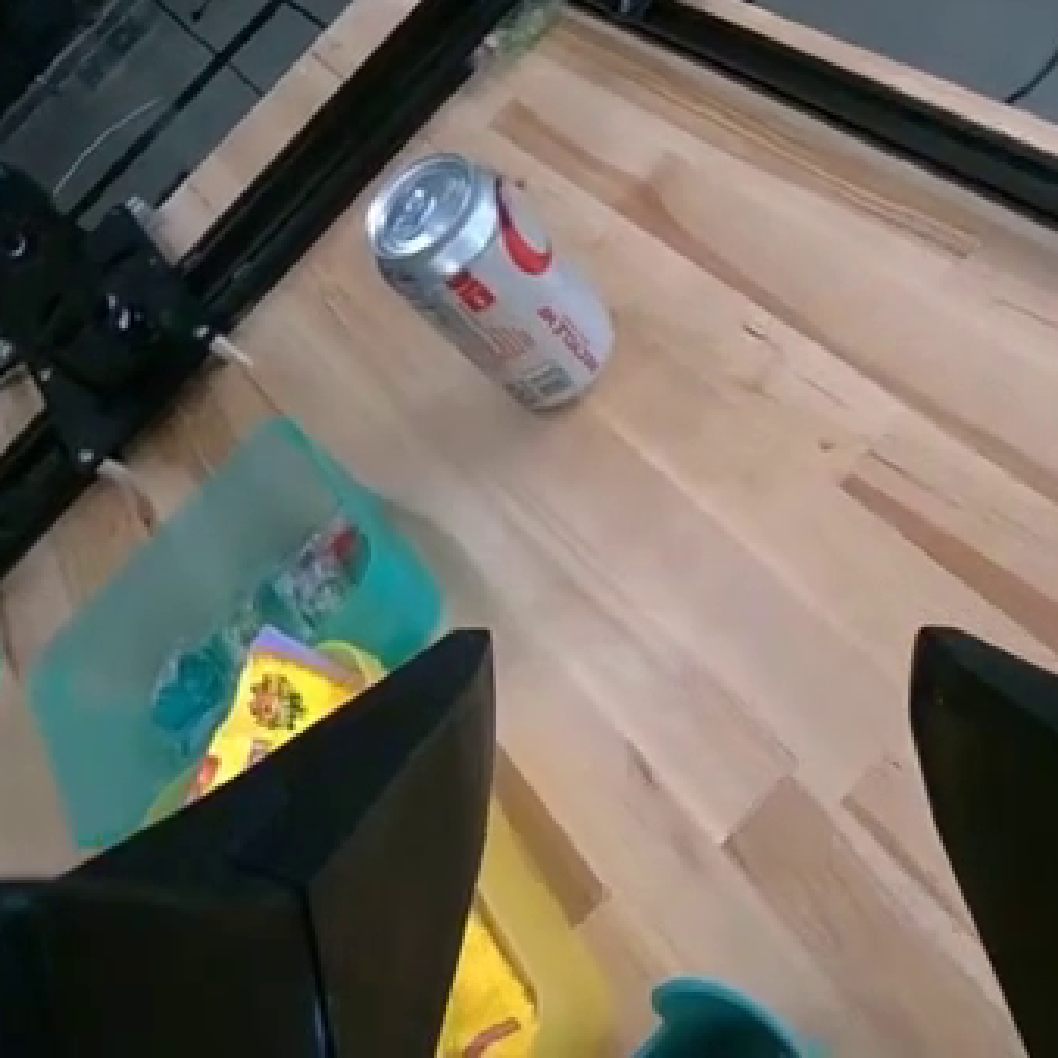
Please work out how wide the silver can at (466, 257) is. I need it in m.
About 0.06 m.
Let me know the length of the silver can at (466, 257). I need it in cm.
About 13 cm.
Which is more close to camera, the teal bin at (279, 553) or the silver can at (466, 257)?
The silver can.
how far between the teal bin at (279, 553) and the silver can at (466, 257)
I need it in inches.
About 8 in.
